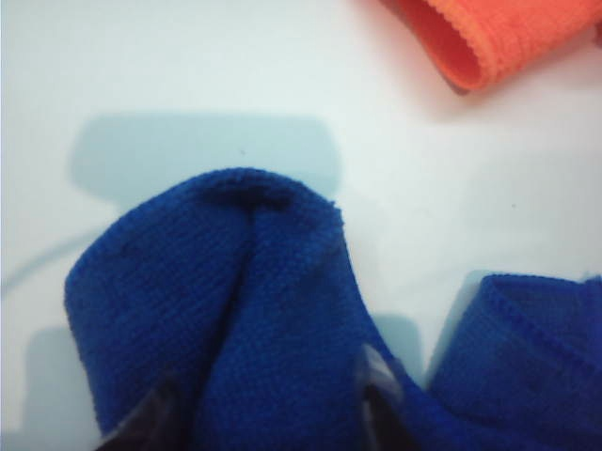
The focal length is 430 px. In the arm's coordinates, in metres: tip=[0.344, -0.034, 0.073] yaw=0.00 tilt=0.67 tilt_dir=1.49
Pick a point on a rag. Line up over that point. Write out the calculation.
Rag: at (236, 318)
Spot straight below the gripper: (267, 393)
Gap right in the picture ≈ -0.008 m
Gap up in the picture ≈ 0.016 m
Picture right, in the arm's axes = (cos(yaw), sin(yaw)) = (cos(0.00), sin(0.00)) = (1.000, 0.000)
Picture up, in the arm's axes = (-sin(yaw), cos(yaw)) = (0.000, 1.000)
Move = gap right × picture right + gap up × picture up = -0.008 × (1.000, 0.000) + 0.016 × (0.000, 1.000) = (-0.008, 0.016) m
Target = tip + move = (0.344, -0.034) + (-0.008, 0.016) = (0.336, -0.018) m
Distance to move = √((-0.008)² + 0.016²) = 0.018 m
Lined up before the move (within 0.02 m)? 0.018 < 0.02, so yes
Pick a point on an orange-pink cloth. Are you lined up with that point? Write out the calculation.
Orange-pink cloth: at (489, 38)
Spot straight below the gripper: (267, 393)
Gap right in the picture ≈ 0.061 m
Gap up in the picture ≈ 0.098 m
Picture right, in the arm's axes = (cos(yaw), sin(yaw)) = (cos(0.00), sin(0.00)) = (1.000, 0.000)
Picture up, in the arm's axes = (-sin(yaw), cos(yaw)) = (0.000, 1.000)
Move = gap right × picture right + gap up × picture up = 0.061 × (1.000, 0.000) + 0.098 × (0.000, 1.000) = (0.061, 0.098) m
Target = tip + move = (0.344, -0.034) + (0.061, 0.098) = (0.405, 0.064) m
Distance to move = √(0.061² + 0.098²) = 0.115 m
Lined up (within 0.02 m)? 0.115 ≥ 0.02, so no
